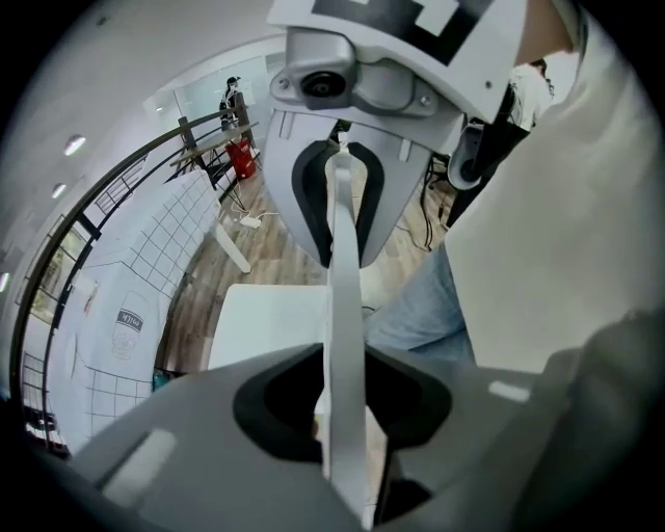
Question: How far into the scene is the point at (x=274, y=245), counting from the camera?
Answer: I'd say 116.1cm.

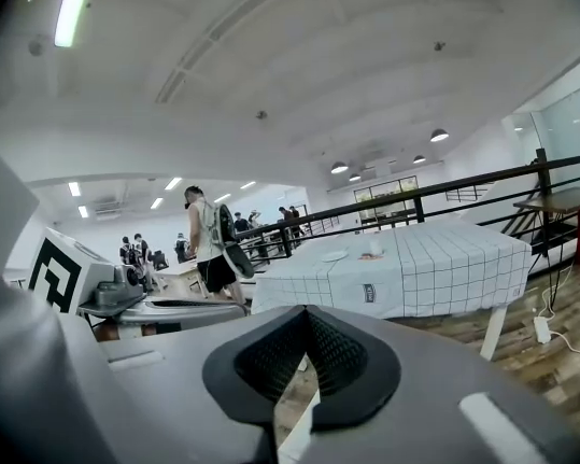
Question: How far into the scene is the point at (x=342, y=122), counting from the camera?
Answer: I'd say 359.5cm.

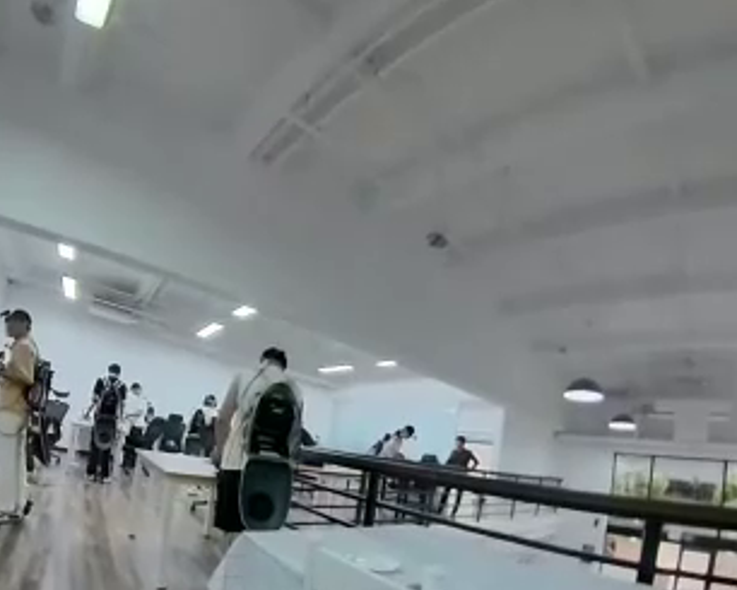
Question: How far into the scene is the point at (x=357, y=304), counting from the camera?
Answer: I'd say 366.7cm.

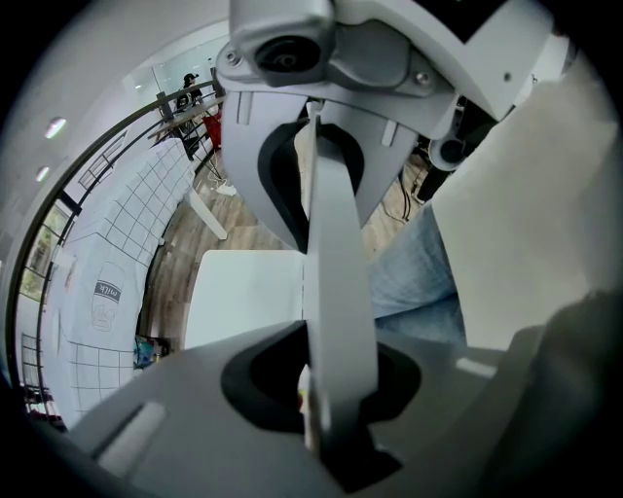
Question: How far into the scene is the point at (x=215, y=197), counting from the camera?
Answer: I'd say 116.2cm.

